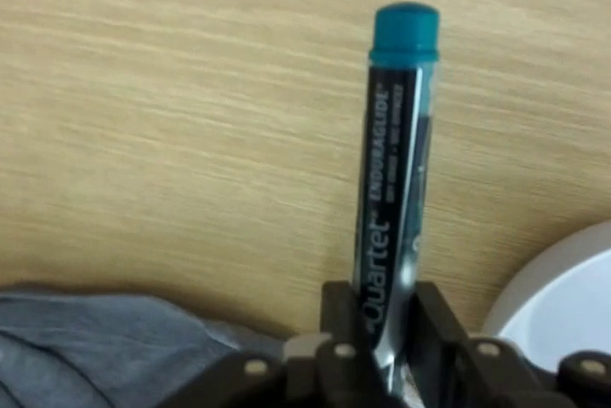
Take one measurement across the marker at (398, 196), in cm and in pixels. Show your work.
Actual size ≈ 1.5 cm
Edge pixels: (359, 193), (423, 199)
Apparent size = sqrt((423 - 359)^2 + (199 - 193)^2) = 64 px
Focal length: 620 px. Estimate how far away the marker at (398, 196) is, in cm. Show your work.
Distance = focal length * actual size / apparent size = 620 * 1.5 / 64 = 14.5 cm
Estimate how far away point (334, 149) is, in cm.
30.4
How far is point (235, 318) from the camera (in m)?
0.351
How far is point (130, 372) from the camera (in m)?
0.363
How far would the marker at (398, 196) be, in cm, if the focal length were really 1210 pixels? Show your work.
Distance = focal length * actual size / apparent size = 1210 * 1.5 / 64 = 28.4 cm
